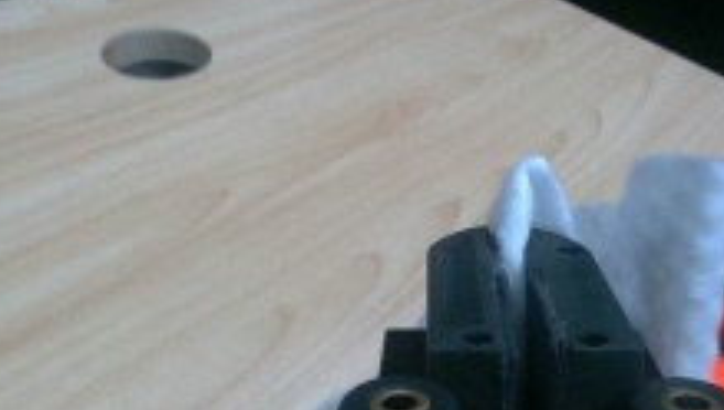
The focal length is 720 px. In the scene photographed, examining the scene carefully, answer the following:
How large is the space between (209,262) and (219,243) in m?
0.011

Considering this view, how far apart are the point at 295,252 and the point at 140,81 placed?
13.0cm

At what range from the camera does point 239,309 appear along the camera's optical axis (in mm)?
240

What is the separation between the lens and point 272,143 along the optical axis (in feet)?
1.031

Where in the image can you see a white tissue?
(662, 243)

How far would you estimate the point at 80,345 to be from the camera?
0.224 m

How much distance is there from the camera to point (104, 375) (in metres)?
0.216

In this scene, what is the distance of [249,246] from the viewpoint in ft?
0.866

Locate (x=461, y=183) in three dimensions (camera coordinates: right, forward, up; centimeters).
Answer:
(4.3, 30.5, 0.9)

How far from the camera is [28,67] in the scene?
34.2 centimetres

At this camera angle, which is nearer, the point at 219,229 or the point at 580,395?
the point at 580,395

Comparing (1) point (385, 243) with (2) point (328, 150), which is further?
(2) point (328, 150)

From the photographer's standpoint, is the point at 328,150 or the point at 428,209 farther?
the point at 328,150

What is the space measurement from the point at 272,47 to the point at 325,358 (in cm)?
20.0

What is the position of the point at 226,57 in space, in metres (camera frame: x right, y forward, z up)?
(-0.065, 0.367, 0.071)

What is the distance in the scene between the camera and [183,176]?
292mm

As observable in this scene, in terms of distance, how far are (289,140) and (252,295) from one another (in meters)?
0.092

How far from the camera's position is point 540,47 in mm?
413
